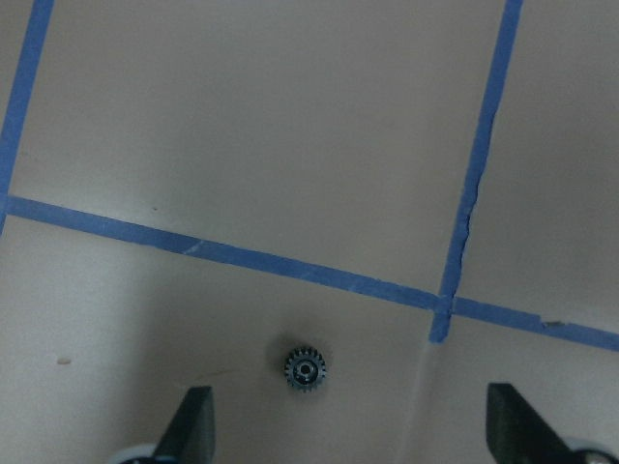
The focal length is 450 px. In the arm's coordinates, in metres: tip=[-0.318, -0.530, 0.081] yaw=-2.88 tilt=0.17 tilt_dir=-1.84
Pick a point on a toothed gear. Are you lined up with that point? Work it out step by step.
Toothed gear: pixel (306, 367)
Where the gripper would land: (323, 344)
Error right in the picture ≈ -0.010 m
Error up in the picture ≈ -0.011 m
Picture right, in the arm's axes = (cos(yaw), sin(yaw)) = (cos(-2.88), sin(-2.88)) = (-0.966, -0.259)
Picture up, in the arm's axes = (-sin(yaw), cos(yaw)) = (0.259, -0.966)
Move = error right × picture right + error up × picture up = -0.010 × (-0.966, -0.259) + (-0.011) × (0.259, -0.966) = (0.007, 0.013) m
Goal = tip + move = (-0.318, -0.530) + (0.007, 0.013) = (-0.311, -0.517) m
Distance to move = √(0.007² + 0.013²) = 0.015 m
Lined up (within 0.02 m)? 0.015 < 0.02, so yes
